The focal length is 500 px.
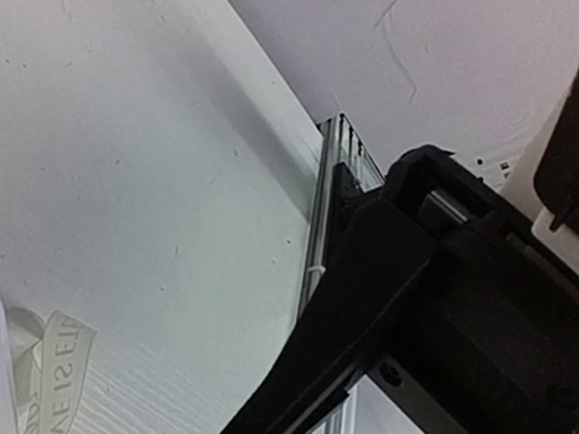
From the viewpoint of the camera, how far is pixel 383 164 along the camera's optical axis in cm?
76.2

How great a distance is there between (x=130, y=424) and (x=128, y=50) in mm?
283

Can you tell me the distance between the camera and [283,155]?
1.834 ft

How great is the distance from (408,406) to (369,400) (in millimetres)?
394

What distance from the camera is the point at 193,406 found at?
300 millimetres

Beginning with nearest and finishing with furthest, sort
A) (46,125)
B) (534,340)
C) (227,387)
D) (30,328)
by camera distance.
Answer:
(534,340) < (30,328) < (46,125) < (227,387)

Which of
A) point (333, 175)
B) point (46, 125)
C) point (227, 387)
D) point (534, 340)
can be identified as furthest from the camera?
point (333, 175)

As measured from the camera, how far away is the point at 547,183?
74 mm

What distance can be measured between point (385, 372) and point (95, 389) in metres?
0.171

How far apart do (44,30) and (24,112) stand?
76 mm

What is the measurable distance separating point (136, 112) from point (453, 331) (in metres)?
0.301

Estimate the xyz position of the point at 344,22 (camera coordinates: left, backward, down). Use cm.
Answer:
(-7.3, -62.5, -25.5)

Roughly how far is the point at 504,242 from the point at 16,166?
245 millimetres

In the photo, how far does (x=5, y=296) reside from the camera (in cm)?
21.4

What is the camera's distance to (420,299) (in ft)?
0.391

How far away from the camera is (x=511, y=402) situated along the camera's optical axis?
11.5cm

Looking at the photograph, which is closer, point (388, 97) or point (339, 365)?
point (339, 365)

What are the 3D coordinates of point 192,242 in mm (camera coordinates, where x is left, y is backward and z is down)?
(71, -362, 18)

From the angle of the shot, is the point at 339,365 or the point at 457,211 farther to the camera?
the point at 457,211

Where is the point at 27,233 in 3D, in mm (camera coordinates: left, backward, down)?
(138, -240, 7)

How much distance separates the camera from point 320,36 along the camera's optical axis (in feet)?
2.092

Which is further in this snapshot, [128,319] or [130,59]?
[130,59]

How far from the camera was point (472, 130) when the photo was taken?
0.709 m
